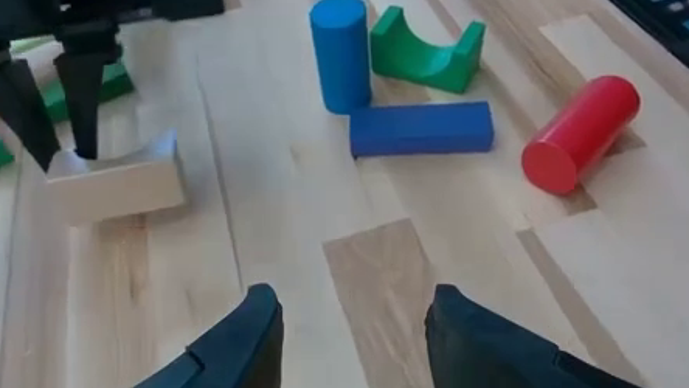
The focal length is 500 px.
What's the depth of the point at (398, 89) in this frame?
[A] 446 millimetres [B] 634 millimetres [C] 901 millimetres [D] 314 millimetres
[D] 314 millimetres
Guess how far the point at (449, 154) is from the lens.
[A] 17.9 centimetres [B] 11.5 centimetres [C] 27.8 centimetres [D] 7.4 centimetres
[C] 27.8 centimetres
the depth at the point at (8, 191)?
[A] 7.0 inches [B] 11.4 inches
[B] 11.4 inches
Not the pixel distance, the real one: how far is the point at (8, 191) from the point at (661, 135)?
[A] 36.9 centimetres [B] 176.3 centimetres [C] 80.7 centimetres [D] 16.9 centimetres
[A] 36.9 centimetres
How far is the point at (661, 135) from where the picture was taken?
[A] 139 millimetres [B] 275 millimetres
[B] 275 millimetres
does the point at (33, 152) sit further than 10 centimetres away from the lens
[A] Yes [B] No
[A] Yes
